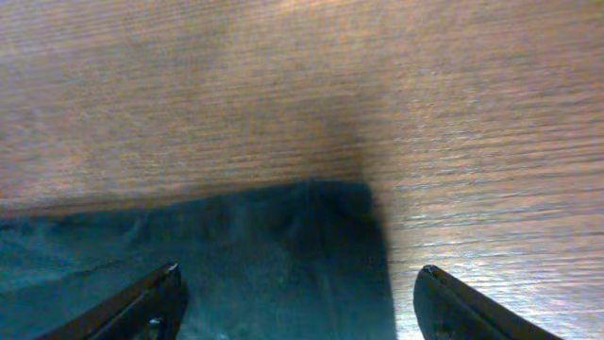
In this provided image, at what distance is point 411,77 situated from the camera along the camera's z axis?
0.12 m

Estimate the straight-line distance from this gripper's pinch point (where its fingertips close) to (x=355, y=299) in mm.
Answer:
34

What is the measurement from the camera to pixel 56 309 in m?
0.13

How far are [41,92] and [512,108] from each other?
202mm

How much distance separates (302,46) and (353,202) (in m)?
0.07

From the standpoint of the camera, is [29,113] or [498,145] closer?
[498,145]

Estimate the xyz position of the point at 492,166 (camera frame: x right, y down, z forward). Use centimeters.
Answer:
(7.2, -0.1, 11.4)

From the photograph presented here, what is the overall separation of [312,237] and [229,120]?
2.32 inches

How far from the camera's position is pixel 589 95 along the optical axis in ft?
0.37

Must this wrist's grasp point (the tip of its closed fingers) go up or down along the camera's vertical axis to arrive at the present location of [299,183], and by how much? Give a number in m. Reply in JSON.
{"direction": "up", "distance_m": 0.029}

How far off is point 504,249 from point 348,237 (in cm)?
5.7

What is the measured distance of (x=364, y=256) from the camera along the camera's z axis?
11.7cm

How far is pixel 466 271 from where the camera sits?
0.369 feet

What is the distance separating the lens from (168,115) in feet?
0.43

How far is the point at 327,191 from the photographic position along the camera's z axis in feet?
0.40

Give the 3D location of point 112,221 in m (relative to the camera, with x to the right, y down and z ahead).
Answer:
(-0.081, 0.023, 0.132)

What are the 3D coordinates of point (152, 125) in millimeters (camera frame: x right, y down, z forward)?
(-64, -19, 132)

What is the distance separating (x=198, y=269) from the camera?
0.12m

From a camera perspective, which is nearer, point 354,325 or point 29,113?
point 354,325

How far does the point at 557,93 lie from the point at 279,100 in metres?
0.10

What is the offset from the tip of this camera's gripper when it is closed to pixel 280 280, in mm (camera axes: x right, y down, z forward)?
(-7, 9, 26)

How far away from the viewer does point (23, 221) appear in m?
0.14

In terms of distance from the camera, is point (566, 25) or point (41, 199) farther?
point (41, 199)

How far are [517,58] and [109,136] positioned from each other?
17.1cm

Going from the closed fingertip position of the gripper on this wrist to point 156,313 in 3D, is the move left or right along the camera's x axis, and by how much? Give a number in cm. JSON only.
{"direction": "left", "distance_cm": 3.7}
